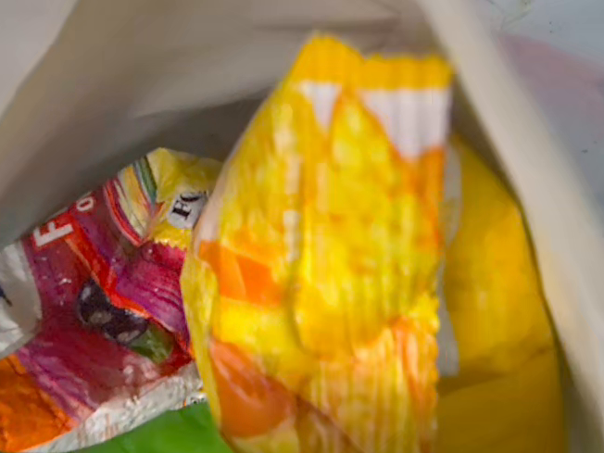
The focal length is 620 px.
Input: In terms of distance to the camera, which is greater: the point at [407, 436] or the point at [598, 69]?
Output: the point at [598, 69]
Input: Check: the point at [121, 295] nearer than 20 inches to camera?
Output: yes
Input: Is the point at [591, 100] further away from the camera than the point at [291, 166]?
Output: yes
Input: How far from the camera would you say the point at [320, 162] is?
Output: about 3.2 inches
